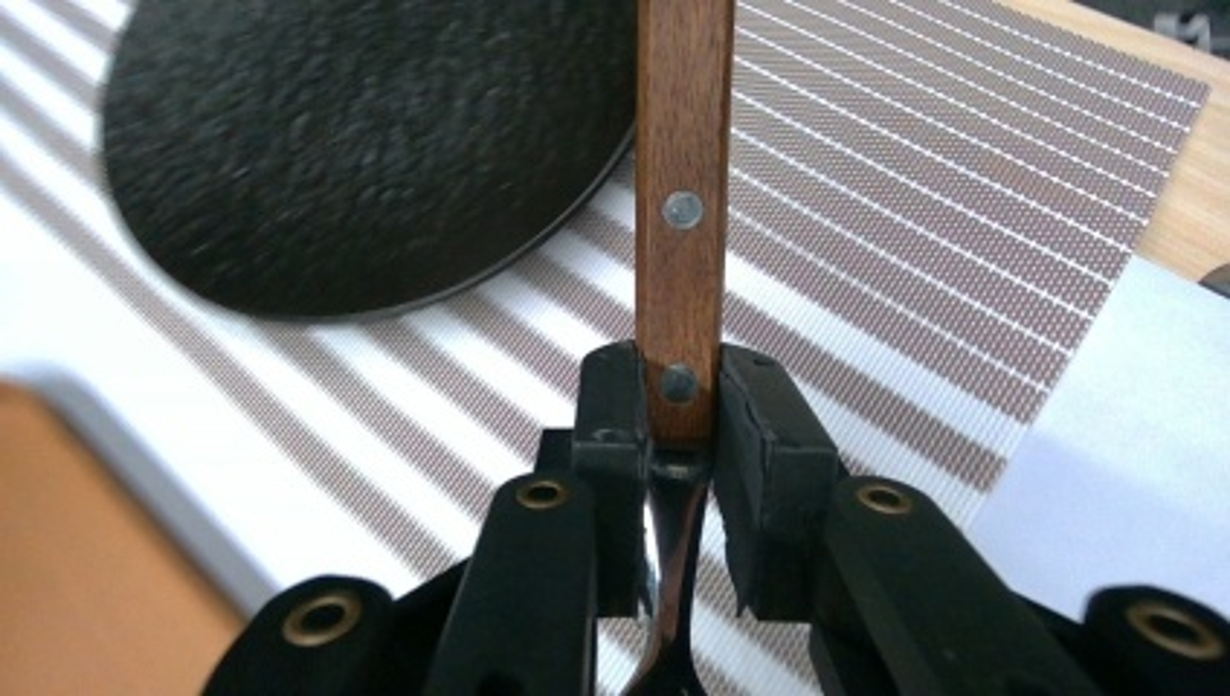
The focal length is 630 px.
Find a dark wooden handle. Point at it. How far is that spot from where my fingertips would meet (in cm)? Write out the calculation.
Where the fingertips would meet: pixel (663, 384), depth ≈ 11.2 cm
Dark wooden handle: pixel (686, 47), depth ≈ 8.1 cm
Ahead = object depth - fingertip depth = 8.1 - 11.2 = -3.1 cm
Right of the fingertips ≈ 0.0 cm
Down from the fingertips ≈ -4.5 cm
Total distance = sqrt(ahead^2 + right^2 + down^2) = sqrt((-3.1)^2 + 0.0^2 + (-4.5)^2) = 5.5 cm
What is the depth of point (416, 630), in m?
0.061
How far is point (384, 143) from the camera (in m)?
0.223
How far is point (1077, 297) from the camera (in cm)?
18.0
